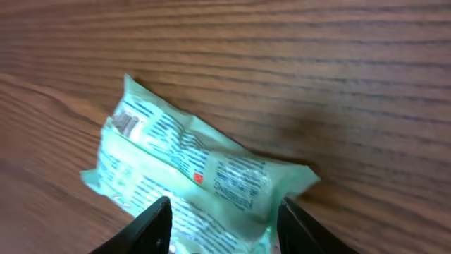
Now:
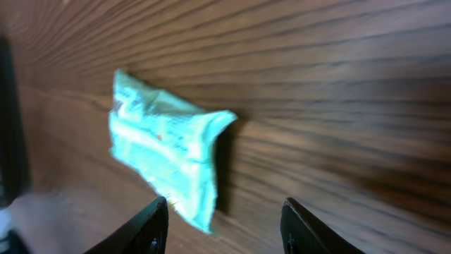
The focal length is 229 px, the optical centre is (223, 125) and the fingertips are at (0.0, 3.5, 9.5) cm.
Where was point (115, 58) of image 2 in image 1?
[118, 57]
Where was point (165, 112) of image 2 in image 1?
[216, 150]
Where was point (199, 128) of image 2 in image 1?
[273, 181]
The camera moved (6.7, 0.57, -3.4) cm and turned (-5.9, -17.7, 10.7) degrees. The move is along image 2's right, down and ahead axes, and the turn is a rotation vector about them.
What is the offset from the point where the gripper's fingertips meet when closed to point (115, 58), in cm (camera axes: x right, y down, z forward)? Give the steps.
Match in image 1: (118, 57)
Lens distortion: small
Corrected for the turn = (118, 57) rotated by (5.9, 17.7, -10.7) degrees = (181, 52)
Shift in x = 181 − 115 = 66 px
Pixels from centre = 181 − 223 = -42 px
Depth = (focal length × move right − pixels from centre × move ahead) ÷ shift = (229 × 6.7 − (-42) × (-3.4)) ÷ 66 = (1534.3 − 142.8) ÷ 66 = 1391.5 ÷ 66 = 21.1 cm
Right of the camera = (x − centre x) × depth ÷ focal length = (115 − 223) × 21.1 ÷ 229 = -10.0 cm
Down from the camera = (y − centre y) × depth ÷ focal length = (58 − 125) × 21.1 ÷ 229 = -6.2 cm
Offset = (right, down, depth) − fingertips = (-10.0, -6.2, 21.1) − (0.0, 3.5, 9.5) = (-10.0, -9.7, 11.6) cm
Between the fingers? no
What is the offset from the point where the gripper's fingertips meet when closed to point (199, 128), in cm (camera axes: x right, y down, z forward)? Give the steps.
Match in image 1: (273, 181)
Lens distortion: small
Corrected for the turn = (273, 181) rotated by (5.9, 17.7, -10.7) degrees = (362, 144)
Shift in x = 362 − 199 = 163 px
Pixels from centre = 362 − 223 = 139 px
Depth = (focal length × move right − pixels from centre × move ahead) ÷ shift = (229 × 6.7 − 139 × (-3.4)) ÷ 163 = (1534.3 − (-472.6)) ÷ 163 = 2006.9 ÷ 163 = 12.3 cm
Right of the camera = (x − centre x) × depth ÷ focal length = (199 − 223) × 12.3 ÷ 229 = -1.3 cm
Down from the camera = (y − centre y) × depth ÷ focal length = (128 − 125) × 12.3 ÷ 229 = 0.2 cm
Offset = (right, down, depth) − fingertips = (-1.3, 0.2, 12.3) − (0.0, 3.5, 9.5) = (-1.3, -3.3, 2.8) cm
Between the fingers? no
